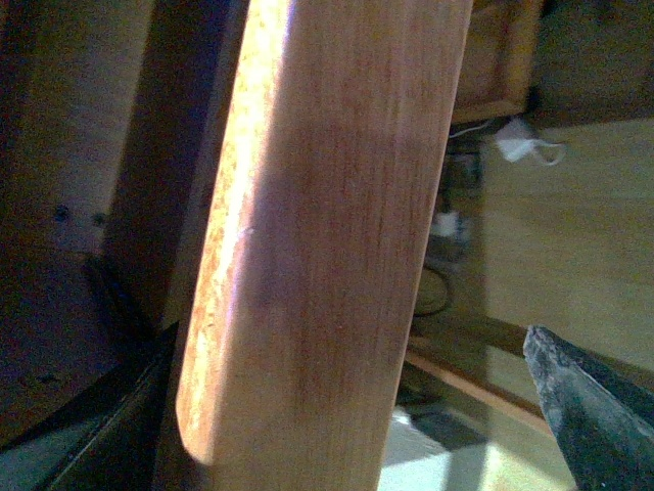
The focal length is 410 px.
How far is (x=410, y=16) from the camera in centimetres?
7.7

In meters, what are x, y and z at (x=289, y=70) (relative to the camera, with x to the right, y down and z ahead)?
(-0.006, -0.029, 0.064)

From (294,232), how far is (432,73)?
4.5 cm

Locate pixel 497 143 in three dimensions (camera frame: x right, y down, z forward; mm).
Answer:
(359, -226, 855)

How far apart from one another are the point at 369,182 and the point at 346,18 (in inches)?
1.11

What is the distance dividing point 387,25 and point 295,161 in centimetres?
3.2

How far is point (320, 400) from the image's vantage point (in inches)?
3.12

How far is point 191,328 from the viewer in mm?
69

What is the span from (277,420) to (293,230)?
0.04 m

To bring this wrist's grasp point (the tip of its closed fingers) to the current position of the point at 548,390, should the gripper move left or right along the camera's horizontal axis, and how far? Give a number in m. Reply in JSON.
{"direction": "right", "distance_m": 0.042}

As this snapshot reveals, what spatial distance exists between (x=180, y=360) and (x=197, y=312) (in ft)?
0.04

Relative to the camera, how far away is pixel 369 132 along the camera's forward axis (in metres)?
0.08

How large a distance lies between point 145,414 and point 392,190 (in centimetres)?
6.4

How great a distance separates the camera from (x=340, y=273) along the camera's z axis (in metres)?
0.08

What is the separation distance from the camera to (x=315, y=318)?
75 mm

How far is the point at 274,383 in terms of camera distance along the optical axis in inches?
2.83

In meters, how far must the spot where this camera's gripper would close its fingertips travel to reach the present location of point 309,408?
0.03

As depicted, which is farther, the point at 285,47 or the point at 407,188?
the point at 407,188

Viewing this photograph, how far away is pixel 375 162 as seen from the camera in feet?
0.26

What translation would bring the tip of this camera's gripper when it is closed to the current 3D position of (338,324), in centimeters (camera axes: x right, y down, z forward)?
(-0.7, -0.7, -2.3)

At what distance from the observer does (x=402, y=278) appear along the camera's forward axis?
0.287 ft

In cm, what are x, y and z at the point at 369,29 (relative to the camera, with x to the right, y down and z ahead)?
(0.8, -3.9, 7.2)
